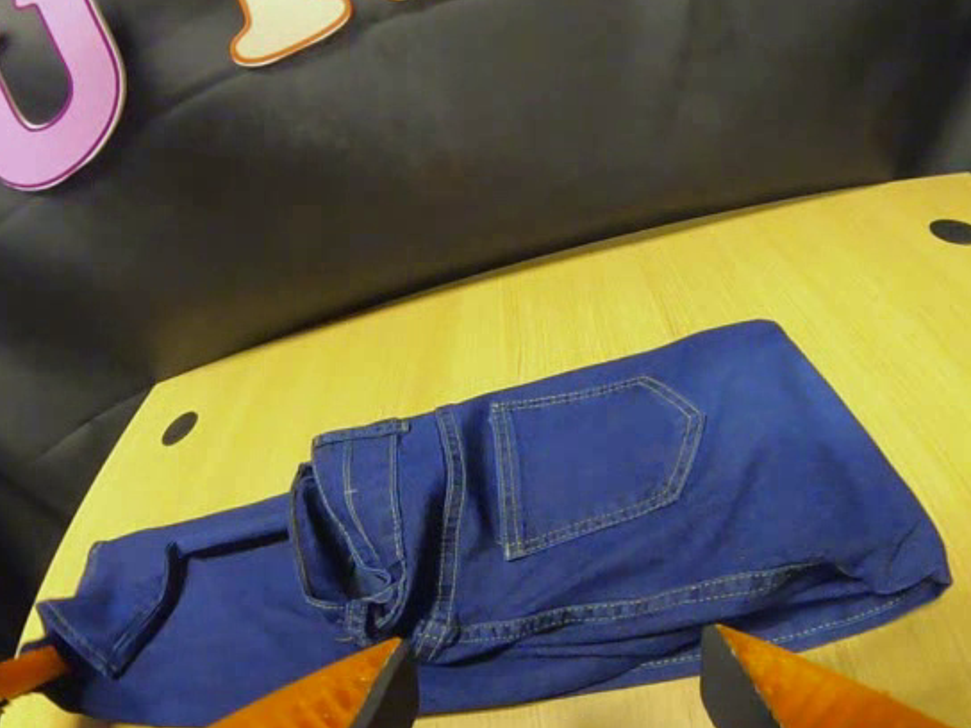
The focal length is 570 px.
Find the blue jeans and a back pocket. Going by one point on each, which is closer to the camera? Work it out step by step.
Blue jeans: at (657, 495), depth ~ 30.0 cm
Back pocket: at (593, 446), depth ~ 34.1 cm
Comparison: 30.0 < 34.1
Closer to the camera: blue jeans
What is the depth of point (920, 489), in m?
0.275
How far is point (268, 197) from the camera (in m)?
0.504
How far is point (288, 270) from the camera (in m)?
0.575
